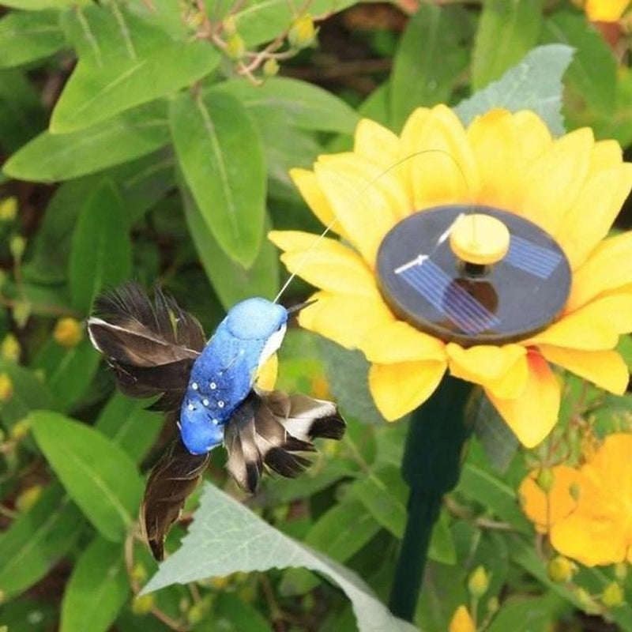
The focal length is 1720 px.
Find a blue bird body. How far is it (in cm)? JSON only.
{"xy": [229, 370], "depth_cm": 73.9}
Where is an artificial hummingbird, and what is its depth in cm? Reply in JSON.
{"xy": [206, 394], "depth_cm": 75.4}
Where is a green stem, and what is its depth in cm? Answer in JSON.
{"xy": [427, 482], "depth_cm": 95.0}
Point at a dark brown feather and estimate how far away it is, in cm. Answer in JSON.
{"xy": [168, 492], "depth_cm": 79.0}
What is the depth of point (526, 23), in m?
1.423
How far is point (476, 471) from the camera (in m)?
1.166
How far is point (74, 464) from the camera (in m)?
1.178
